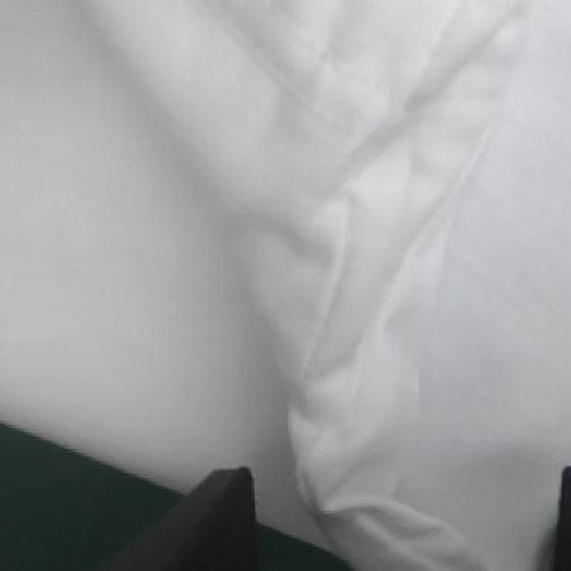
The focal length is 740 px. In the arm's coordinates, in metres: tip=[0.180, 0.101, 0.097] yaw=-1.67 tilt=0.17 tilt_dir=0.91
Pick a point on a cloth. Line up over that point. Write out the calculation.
Cloth: at (175, 199)
Spot straight below the gripper: (414, 472)
Error right in the image ≈ -0.044 m
Error up in the image ≈ 0.049 m
Image right, in the arm's axes = (cos(yaw), sin(yaw)) = (cos(-1.67), sin(-1.67)) = (-0.099, -0.995)
Image up, in the arm's axes = (-sin(yaw), cos(yaw)) = (0.995, -0.099)
Move = error right × image right + error up × image up = -0.044 × (-0.099, -0.995) + 0.049 × (0.995, -0.099) = (0.053, 0.039) m
New position = tip + move = (0.180, 0.101) + (0.053, 0.039) = (0.233, 0.140) m
Distance to move = √(0.053² + 0.039²) = 0.066 m
Lined up before moving (within 0.02 m)? 0.066 ≥ 0.02, so no
